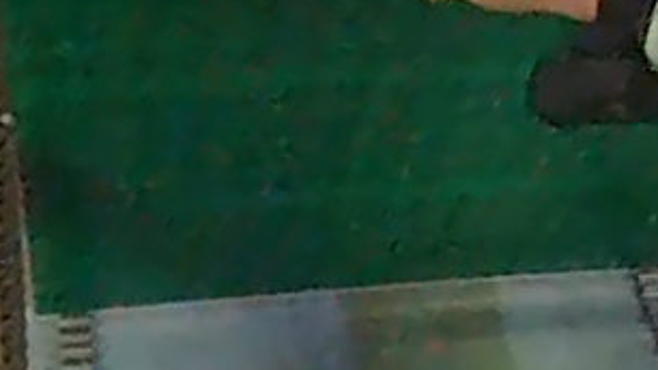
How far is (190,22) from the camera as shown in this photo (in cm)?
81.1

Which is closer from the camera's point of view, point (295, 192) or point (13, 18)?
point (13, 18)

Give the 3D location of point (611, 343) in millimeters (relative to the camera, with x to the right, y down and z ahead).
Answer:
(244, 136, 1093)

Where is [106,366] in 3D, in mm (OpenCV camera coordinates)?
(-180, 147, 1020)

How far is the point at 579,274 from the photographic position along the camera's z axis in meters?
1.12

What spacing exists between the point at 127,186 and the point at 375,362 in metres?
0.27

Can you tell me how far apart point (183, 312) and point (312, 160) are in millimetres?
192

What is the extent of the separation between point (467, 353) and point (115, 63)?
41.5 centimetres

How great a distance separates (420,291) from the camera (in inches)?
43.04

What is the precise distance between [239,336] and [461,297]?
0.20 metres

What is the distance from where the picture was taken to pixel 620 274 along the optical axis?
3.681 feet

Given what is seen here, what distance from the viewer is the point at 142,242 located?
100.2 centimetres

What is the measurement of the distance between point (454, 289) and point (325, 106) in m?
0.26

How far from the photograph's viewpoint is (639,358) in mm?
1084

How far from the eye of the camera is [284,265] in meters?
1.06

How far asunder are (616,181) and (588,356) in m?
0.16

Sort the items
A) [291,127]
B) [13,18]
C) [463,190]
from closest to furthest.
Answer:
[13,18] → [291,127] → [463,190]

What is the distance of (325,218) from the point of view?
1.02m

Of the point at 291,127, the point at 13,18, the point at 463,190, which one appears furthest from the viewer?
the point at 463,190

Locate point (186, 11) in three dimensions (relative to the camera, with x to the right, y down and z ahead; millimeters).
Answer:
(-91, -111, 802)

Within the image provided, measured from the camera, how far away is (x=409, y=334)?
3.529ft
